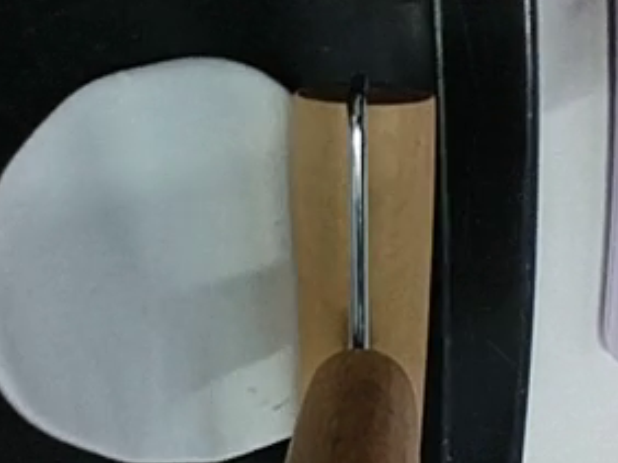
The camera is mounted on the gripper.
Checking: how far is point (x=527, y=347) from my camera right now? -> About 22.8 centimeters from the camera.
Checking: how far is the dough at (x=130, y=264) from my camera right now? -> About 14.7 centimeters from the camera.
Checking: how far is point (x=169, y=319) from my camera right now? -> About 15.7 centimeters from the camera.
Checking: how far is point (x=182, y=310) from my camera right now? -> About 15.9 centimeters from the camera.
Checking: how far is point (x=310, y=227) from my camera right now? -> About 15.7 centimeters from the camera.
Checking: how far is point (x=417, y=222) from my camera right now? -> About 15.8 centimeters from the camera.
